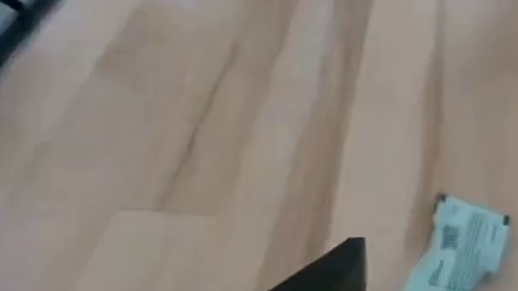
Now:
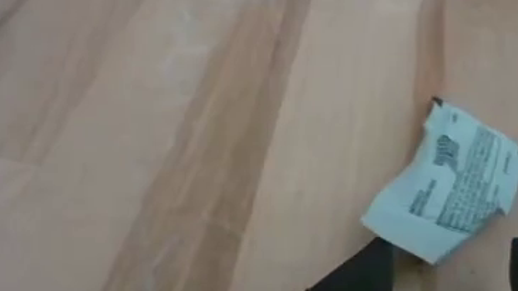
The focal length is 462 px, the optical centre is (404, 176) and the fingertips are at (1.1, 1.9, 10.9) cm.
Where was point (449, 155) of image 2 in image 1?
[451, 240]
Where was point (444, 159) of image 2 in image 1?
[448, 243]
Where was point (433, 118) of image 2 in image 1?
[439, 213]
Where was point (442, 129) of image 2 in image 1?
[445, 221]
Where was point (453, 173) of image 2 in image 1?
[455, 252]
